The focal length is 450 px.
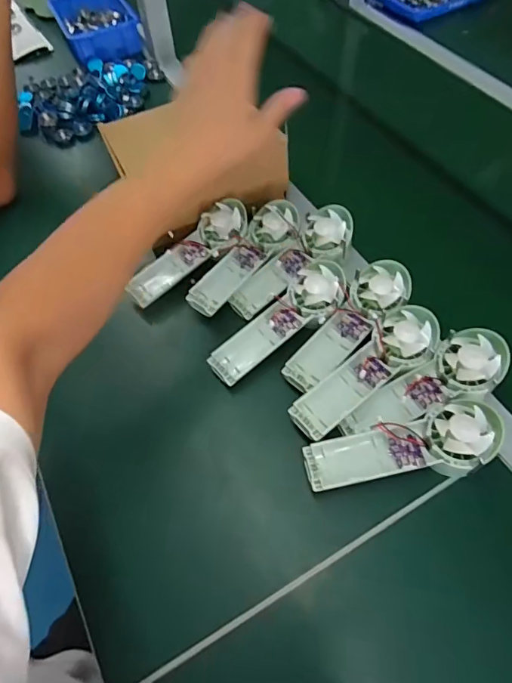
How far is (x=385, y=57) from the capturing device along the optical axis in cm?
100.0

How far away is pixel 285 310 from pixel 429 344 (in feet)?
0.510

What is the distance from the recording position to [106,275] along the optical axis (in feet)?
1.116

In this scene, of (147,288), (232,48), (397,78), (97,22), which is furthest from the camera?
(397,78)

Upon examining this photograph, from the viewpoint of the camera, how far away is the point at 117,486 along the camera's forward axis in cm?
43.2

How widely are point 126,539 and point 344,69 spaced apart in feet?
3.690

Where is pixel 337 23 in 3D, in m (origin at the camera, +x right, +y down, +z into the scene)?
(0.187, -0.727, 1.020)

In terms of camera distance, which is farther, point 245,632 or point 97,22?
point 97,22

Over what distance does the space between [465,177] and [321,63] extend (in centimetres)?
46.0

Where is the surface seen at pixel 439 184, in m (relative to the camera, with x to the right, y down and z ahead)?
(0.281, -0.241, 0.684)

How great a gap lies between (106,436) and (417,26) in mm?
1015

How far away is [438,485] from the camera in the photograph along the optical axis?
1.400 feet

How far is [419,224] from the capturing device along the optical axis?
709mm

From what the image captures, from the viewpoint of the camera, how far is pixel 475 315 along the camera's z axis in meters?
0.646

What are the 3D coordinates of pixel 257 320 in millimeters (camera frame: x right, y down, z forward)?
(2, -23, 500)

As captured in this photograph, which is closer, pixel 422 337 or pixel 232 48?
pixel 232 48

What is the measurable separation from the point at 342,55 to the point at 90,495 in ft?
3.631

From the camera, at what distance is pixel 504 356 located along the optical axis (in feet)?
1.387

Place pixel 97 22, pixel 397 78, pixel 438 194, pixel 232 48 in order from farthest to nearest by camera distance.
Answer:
pixel 397 78
pixel 97 22
pixel 438 194
pixel 232 48

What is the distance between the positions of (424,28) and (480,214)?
54.7cm

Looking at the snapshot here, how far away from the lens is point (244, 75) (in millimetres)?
392

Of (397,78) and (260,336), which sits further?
(397,78)

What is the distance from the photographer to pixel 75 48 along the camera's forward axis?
841mm
